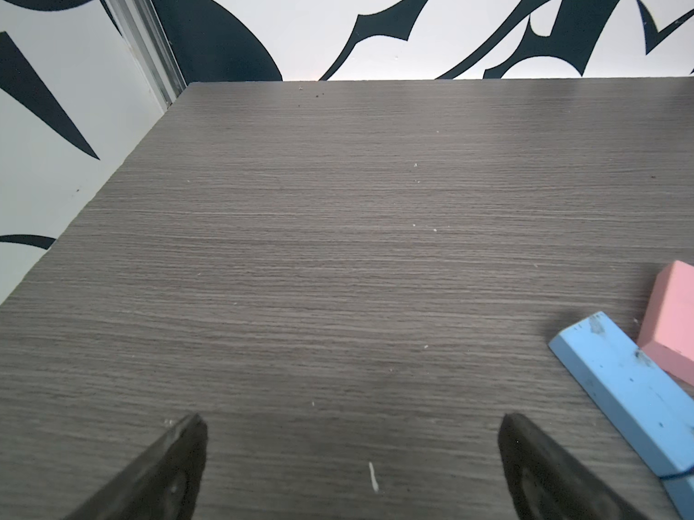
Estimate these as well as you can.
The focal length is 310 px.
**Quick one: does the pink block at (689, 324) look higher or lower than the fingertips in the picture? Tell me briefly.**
In the picture, the pink block at (689, 324) appears higher than the fingertips.

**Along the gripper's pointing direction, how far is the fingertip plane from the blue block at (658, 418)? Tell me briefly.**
Roughly 1.0 inches.

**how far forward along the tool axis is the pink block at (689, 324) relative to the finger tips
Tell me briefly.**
That'd be 2.4 inches.

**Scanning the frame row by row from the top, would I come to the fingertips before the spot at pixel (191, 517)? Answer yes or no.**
Yes.

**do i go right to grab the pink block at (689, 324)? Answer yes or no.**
yes

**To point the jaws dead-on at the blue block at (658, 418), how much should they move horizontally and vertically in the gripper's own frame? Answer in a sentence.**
The gripper should go 5.2 inches to the right and 1.0 inches down.

